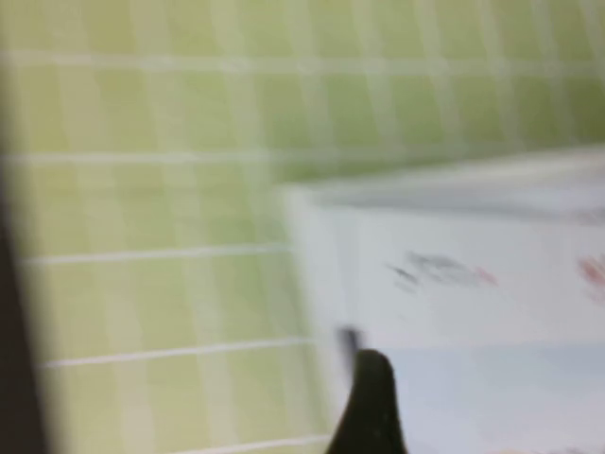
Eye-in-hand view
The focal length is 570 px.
Quick one: depth of the spot at pixel <587, 374>? A rough figure will do. Write numbers in words. Two hundred eighty-three millimetres
Depth to the spot at pixel <441, 201>, please. A rough figure will do. Write numbers in words. Two hundred seventy-six millimetres
How far is the spot at pixel <518, 253> from me, looking through this camera? A rough figure will do. Write numbers in words. Two hundred eighty-two millimetres
Would you say the spot at pixel <509, 152> or the spot at pixel <512, 413> is farther from the camera? The spot at pixel <509, 152>
Calculate the distance from the spot at pixel <587, 374> to the spot at pixel <512, 413>. A rough figure will do. Write numbers in words. Forty-seven millimetres
Distance of the spot at pixel <200, 220> from the lens? A rough figure will do. Write numbers in words. Two hundred eighty-eight millimetres
